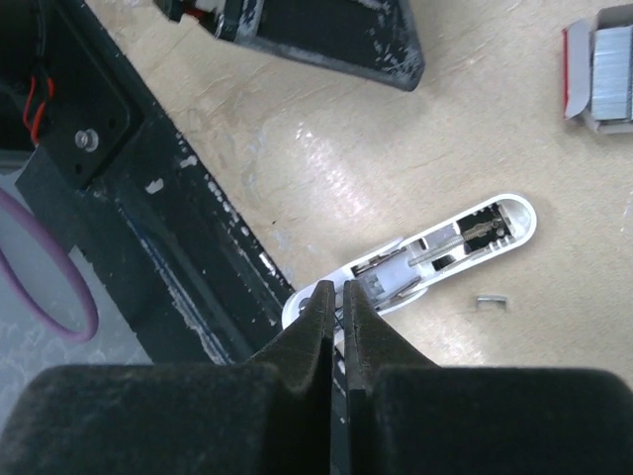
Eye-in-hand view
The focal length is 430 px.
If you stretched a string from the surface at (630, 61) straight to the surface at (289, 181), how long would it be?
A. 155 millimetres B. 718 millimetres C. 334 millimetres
A.
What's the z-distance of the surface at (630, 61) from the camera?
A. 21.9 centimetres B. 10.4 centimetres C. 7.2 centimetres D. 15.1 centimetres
D.
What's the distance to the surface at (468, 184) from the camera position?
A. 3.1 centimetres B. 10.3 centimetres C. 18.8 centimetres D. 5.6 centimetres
C.
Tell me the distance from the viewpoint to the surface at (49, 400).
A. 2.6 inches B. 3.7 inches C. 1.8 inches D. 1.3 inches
D.
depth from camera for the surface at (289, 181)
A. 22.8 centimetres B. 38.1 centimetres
A.
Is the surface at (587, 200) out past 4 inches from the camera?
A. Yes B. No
A.
